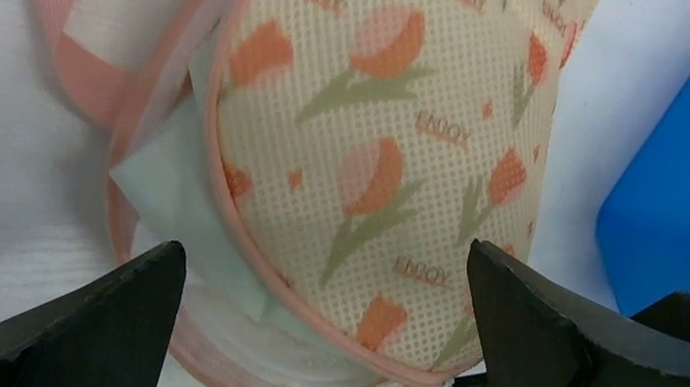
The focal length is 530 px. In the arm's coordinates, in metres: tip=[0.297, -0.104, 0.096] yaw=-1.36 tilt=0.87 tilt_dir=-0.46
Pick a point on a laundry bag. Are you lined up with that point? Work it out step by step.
Laundry bag: pixel (408, 102)
Where the gripper would land if lowered straight down: (291, 226)
Offset right in the picture ≈ 0.040 m
Offset up in the picture ≈ 0.038 m
Picture right, in the arm's axes = (cos(yaw), sin(yaw)) = (cos(-1.36), sin(-1.36)) = (0.209, -0.978)
Picture up, in the arm's axes = (-sin(yaw), cos(yaw)) = (0.978, 0.209)
Move = offset right × picture right + offset up × picture up = 0.040 × (0.209, -0.978) + 0.038 × (0.978, 0.209) = (0.046, -0.031) m
New position = tip + move = (0.297, -0.104) + (0.046, -0.031) = (0.343, -0.135) m
Distance to move = √(0.046² + (-0.031)²) = 0.055 m
Lined up (within 0.02 m)? 0.055 ≥ 0.02, so no
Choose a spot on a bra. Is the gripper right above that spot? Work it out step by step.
Bra: pixel (233, 356)
Where the gripper would land if lowered straight down: (291, 226)
Offset right in the picture ≈ -0.011 m
Offset up in the picture ≈ -0.053 m
Picture right, in the arm's axes = (cos(yaw), sin(yaw)) = (cos(-1.36), sin(-1.36)) = (0.209, -0.978)
Picture up, in the arm's axes = (-sin(yaw), cos(yaw)) = (0.978, 0.209)
Move = offset right × picture right + offset up × picture up = -0.011 × (0.209, -0.978) + (-0.053) × (0.978, 0.209) = (-0.054, 0.000) m
New position = tip + move = (0.297, -0.104) + (-0.054, 0.000) = (0.243, -0.104) m
Distance to move = √((-0.054)² + 0.000²) = 0.054 m
Lined up (within 0.02 m)? 0.054 ≥ 0.02, so no
